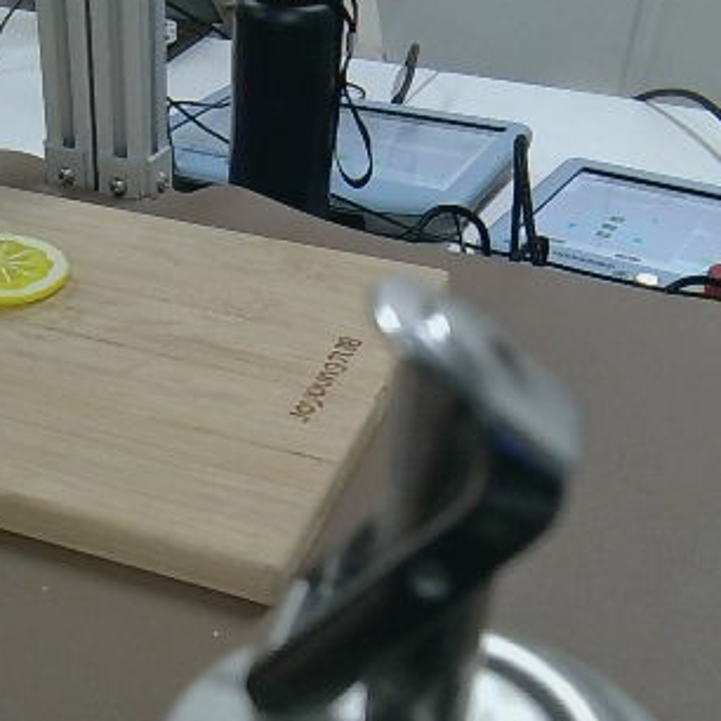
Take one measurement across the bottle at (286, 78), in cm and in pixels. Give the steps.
Actual size ≈ 7.1 cm
Endpoints: (231, 73), (341, 83)
Apparent size = √((341 − 231)² + (83 − 73)²) = 110 px
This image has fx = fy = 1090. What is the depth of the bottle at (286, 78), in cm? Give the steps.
Depth = focal length × actual size / apparent size = 1090 × 7.1 / 110 = 70.4 cm
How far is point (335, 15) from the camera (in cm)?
67.3
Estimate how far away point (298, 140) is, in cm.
70.8
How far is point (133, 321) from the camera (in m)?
0.470
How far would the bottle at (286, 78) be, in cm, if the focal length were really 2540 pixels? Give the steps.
Depth = focal length × actual size / apparent size = 2540 × 7.1 / 110 = 163.9 cm
